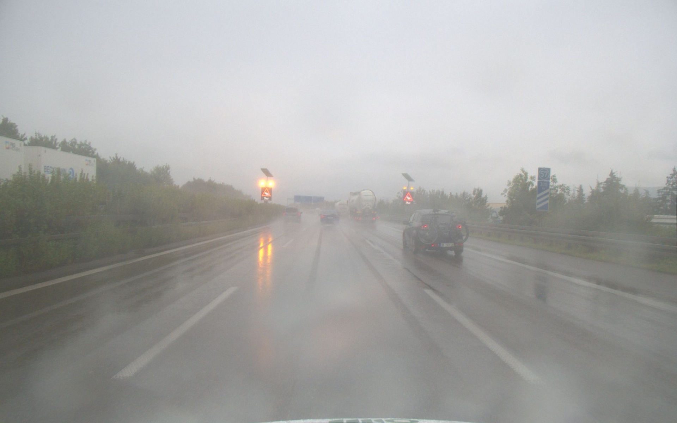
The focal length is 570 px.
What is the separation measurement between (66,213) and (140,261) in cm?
334

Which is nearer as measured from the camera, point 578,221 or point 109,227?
point 109,227

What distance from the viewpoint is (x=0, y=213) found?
11.0 meters

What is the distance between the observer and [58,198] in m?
13.4

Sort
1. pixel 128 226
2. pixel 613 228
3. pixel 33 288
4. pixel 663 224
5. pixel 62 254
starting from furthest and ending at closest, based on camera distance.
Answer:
1. pixel 613 228
2. pixel 663 224
3. pixel 128 226
4. pixel 62 254
5. pixel 33 288

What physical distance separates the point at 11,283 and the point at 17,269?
27 cm

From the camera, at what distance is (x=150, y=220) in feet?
67.2

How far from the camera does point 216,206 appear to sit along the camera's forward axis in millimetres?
31947

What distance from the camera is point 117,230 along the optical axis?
55.7ft

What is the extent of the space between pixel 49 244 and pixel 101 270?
1563 mm

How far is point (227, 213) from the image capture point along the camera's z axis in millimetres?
37091

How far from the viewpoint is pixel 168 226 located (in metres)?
22.7

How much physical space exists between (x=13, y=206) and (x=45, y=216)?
0.97m

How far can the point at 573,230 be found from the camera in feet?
96.9

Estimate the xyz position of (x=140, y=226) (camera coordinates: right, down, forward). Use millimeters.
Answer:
(-7227, 629, 20264)

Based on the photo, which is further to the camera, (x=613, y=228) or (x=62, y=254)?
(x=613, y=228)

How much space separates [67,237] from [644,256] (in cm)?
1718

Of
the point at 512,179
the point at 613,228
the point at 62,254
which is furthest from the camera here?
the point at 512,179

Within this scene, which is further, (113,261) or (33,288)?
(113,261)

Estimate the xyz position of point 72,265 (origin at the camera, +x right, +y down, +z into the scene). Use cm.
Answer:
(-675, 135, 1416)

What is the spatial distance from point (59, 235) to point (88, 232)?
75cm

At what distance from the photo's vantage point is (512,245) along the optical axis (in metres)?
30.4

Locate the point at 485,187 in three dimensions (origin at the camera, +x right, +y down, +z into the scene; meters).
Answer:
(7.63, -1.08, 30.83)
